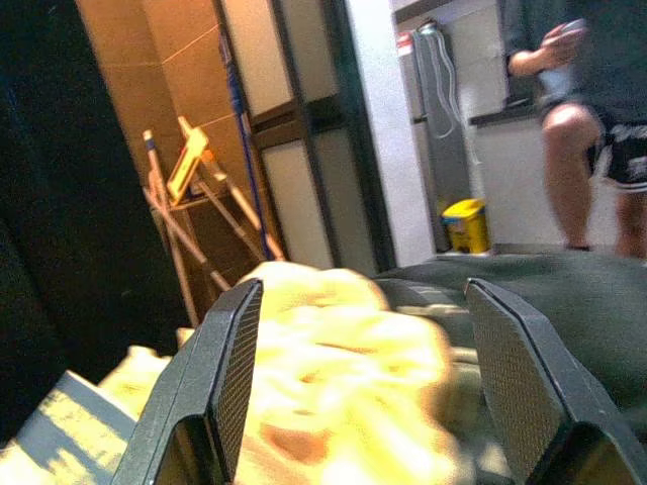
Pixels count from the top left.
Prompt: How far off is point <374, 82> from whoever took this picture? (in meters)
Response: 1.097 meters

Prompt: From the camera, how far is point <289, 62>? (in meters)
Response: 1.014 meters

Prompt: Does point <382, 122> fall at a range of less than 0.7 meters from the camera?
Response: nope

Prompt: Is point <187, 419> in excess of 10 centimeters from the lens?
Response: nope

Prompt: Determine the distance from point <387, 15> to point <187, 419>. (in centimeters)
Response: 127.3 centimeters

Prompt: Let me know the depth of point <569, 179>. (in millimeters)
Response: 951 millimeters

